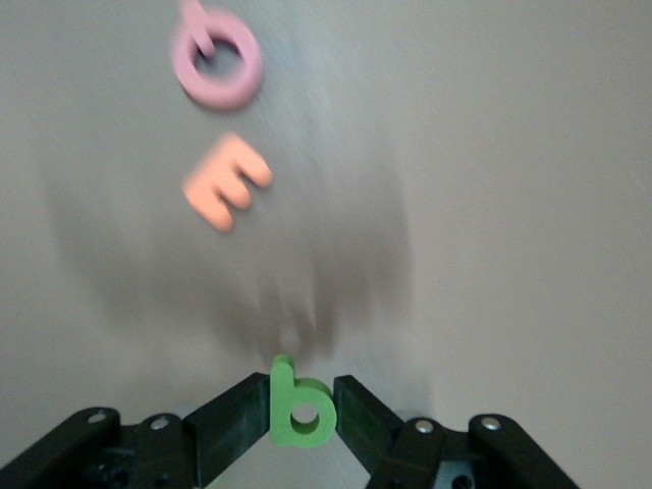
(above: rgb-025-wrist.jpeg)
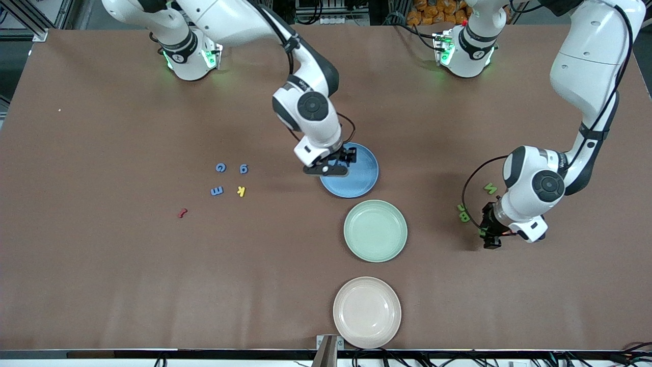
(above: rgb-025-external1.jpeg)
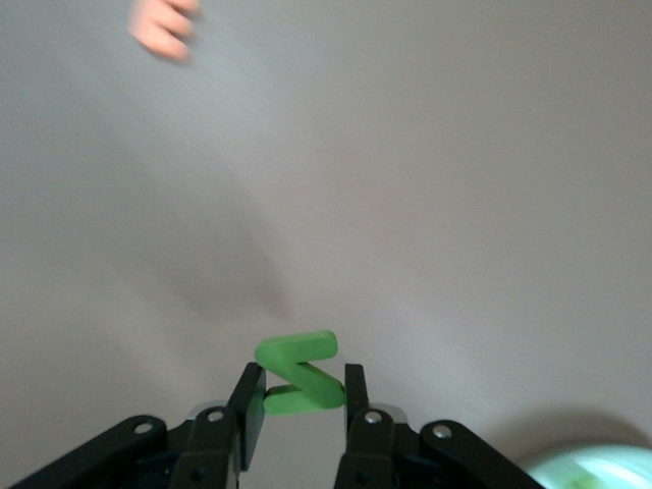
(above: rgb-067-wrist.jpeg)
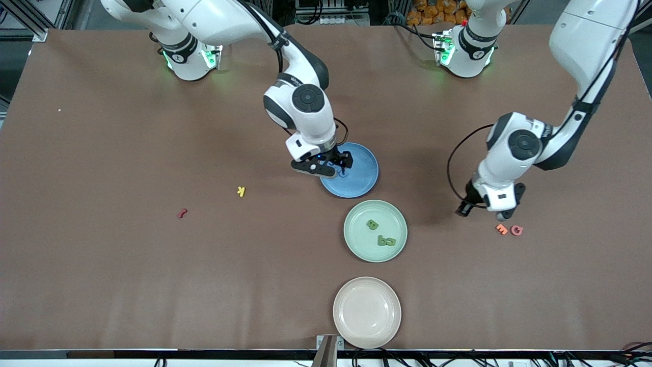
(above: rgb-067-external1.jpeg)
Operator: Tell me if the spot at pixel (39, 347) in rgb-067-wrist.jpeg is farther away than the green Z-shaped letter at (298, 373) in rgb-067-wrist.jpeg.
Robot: yes
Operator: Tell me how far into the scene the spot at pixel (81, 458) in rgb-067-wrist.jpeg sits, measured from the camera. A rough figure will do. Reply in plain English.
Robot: Somewhere near 4in.
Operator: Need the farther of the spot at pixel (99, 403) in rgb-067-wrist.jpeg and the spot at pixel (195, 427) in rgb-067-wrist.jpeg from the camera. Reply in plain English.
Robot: Looks like the spot at pixel (99, 403) in rgb-067-wrist.jpeg.
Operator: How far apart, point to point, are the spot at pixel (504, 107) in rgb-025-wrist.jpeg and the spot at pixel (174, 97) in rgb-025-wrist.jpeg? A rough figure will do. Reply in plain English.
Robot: Estimated: 5in.
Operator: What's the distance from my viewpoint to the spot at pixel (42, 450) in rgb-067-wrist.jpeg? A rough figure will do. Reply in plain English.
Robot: Looks like 8in.
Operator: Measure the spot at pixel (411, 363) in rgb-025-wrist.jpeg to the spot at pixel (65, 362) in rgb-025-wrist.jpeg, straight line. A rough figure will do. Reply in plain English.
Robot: Roughly 6in in a straight line.
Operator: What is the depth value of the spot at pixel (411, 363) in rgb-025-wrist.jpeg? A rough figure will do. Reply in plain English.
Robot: About 7in.
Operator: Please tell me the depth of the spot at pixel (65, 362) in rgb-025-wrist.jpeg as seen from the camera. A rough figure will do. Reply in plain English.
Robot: 6in or so.
